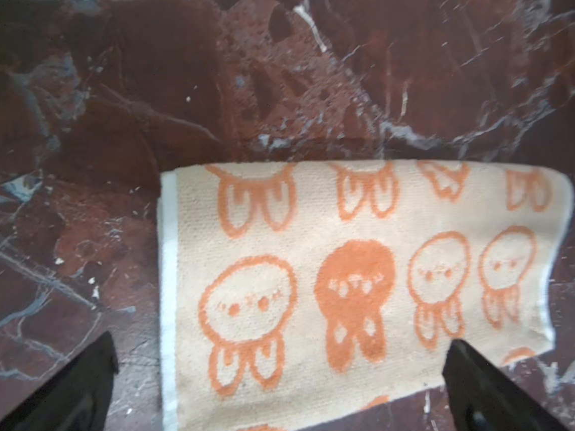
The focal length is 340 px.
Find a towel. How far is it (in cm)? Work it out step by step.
Position in the image: (331, 267)
Edges: (363, 161), (367, 407)
Apparent span = √((367 - 363)² + (407 - 161)²) = 246 px
Physical span ≈ 12.8 cm
Distance from the camera = focal length · physical span / apparent span = 340 · 12.8 / 246 = 17.7 cm
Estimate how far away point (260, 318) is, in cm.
17.3
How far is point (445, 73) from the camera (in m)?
0.22
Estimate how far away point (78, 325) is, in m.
0.15
